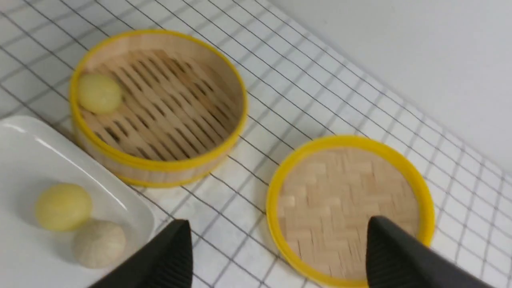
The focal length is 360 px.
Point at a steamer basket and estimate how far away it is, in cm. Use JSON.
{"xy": [161, 142], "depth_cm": 47.5}
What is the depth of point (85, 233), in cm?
38.1
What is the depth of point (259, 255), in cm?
46.6
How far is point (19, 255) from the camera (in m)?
0.383
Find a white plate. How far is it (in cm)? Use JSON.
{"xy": [43, 161], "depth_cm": 43.7}
